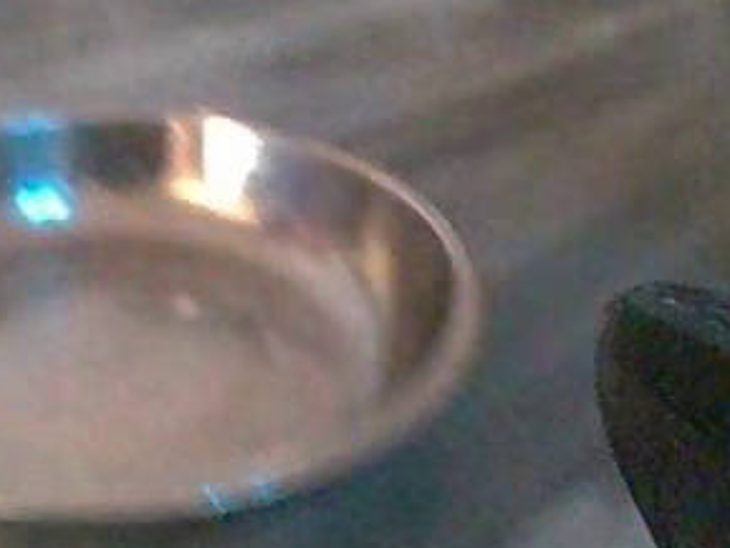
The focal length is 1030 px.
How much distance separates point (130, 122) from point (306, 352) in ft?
0.283

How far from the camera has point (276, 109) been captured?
0.377m

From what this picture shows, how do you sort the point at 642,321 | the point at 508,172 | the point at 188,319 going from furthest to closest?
the point at 508,172 > the point at 188,319 > the point at 642,321

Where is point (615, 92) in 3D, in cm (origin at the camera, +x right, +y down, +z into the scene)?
(9.8, -7.3, 42.6)

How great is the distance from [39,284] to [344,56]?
0.223 meters

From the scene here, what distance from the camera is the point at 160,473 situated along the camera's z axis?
20.3 cm

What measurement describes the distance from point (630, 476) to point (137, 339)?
15.6cm

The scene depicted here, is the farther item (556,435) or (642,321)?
(556,435)

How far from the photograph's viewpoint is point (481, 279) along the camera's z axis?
0.923 ft

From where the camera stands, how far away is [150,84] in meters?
0.385

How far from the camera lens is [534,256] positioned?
29.8 centimetres

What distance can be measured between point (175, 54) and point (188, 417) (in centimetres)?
23.9

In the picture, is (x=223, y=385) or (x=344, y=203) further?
(x=344, y=203)

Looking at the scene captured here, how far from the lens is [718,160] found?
376 mm

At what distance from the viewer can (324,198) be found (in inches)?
10.58

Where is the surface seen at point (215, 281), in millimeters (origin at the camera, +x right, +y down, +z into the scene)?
(-38, 2, 257)

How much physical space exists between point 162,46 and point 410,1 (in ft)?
0.478

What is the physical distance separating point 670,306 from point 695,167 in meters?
0.284

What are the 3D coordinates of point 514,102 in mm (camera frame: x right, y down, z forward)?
(56, -66, 404)

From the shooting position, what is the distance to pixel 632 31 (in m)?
0.501

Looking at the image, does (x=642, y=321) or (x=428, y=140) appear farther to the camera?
(x=428, y=140)

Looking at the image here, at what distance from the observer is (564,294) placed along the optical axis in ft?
0.922

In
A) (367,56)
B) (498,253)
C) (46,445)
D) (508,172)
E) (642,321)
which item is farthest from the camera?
(367,56)
